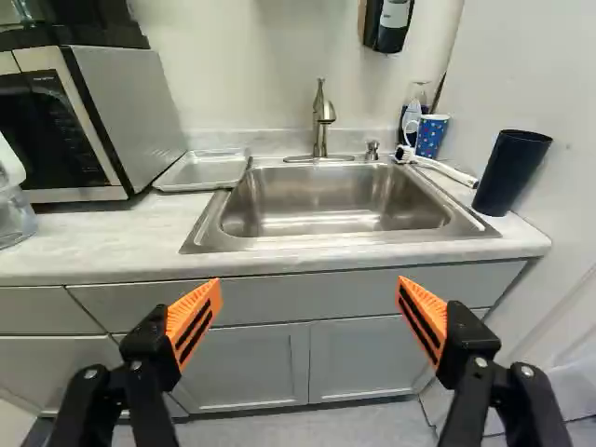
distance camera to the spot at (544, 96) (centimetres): 41.6
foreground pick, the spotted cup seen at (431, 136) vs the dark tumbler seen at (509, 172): dark tumbler
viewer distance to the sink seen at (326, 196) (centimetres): 81.6
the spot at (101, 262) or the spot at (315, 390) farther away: spot at (315, 390)
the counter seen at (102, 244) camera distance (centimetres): 42.5
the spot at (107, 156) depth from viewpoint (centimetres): 44.7
